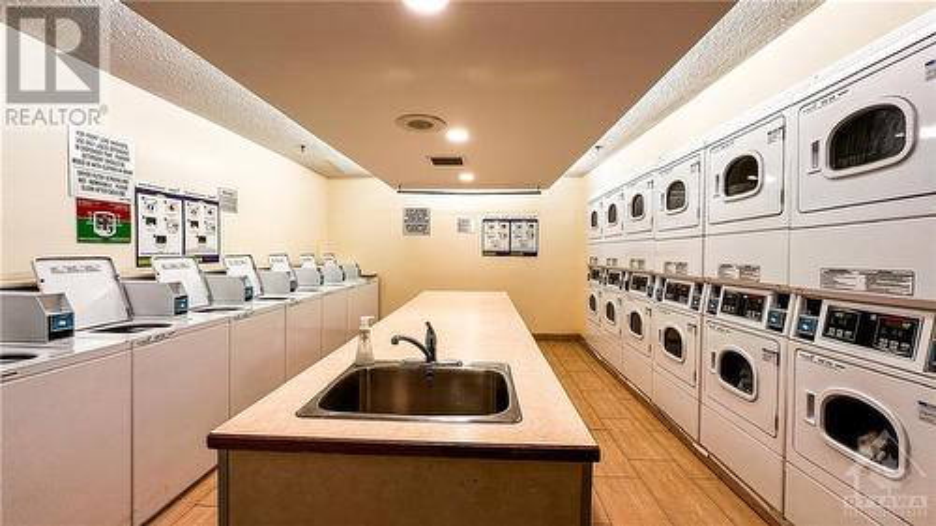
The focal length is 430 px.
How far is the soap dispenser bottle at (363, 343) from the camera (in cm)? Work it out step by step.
Endpoints: (364, 315), (364, 364)
Actual size ≈ 18.4 cm
Size in pixels = 364 − 315 = 49 px
Distance = focal length × actual size ÷ size in pixels = 430 × 18.4 ÷ 49 = 161.5 cm
